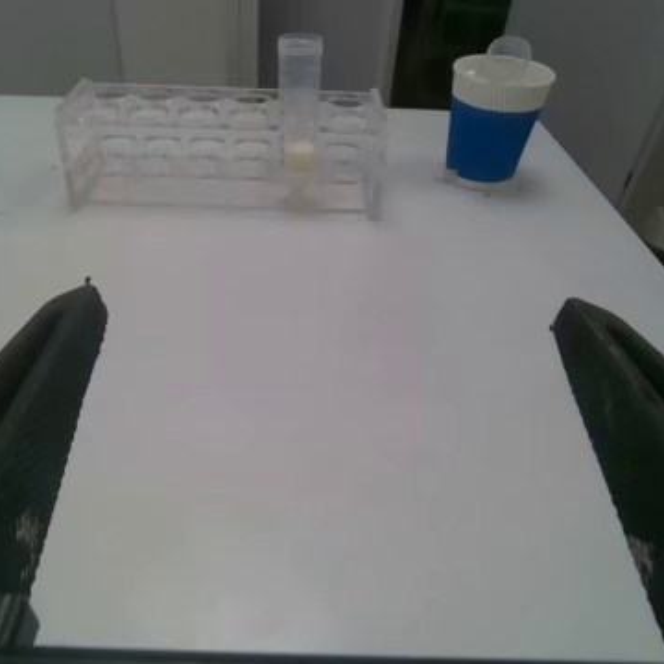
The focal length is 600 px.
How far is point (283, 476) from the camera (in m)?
0.275
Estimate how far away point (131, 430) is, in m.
0.294
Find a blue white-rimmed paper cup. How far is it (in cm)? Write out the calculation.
Position in the image: (502, 83)
Edge pixels: (494, 186), (505, 56)
Size in pixels = √((505 − 494)² + (186 − 56)²) = 130 px
True size ≈ 10.0 cm
Distance = focal length × true size / size in pixels = 600 × 10.0 / 130 = 46.2 cm
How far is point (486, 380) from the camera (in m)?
0.327
